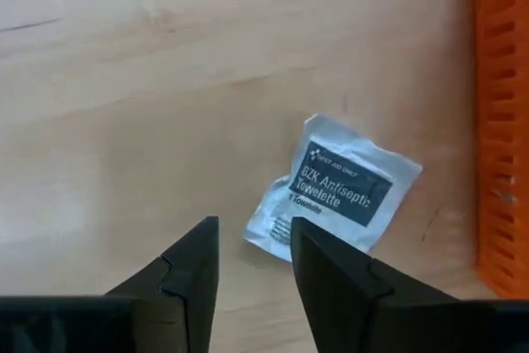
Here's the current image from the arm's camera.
remaining stroke from the jaw tips to the orange basket located at (505,147) = 0.4 inches
horizontal and vertical gripper correction for the orange basket located at (505,147) = Right 3.4 inches, up 1.1 inches
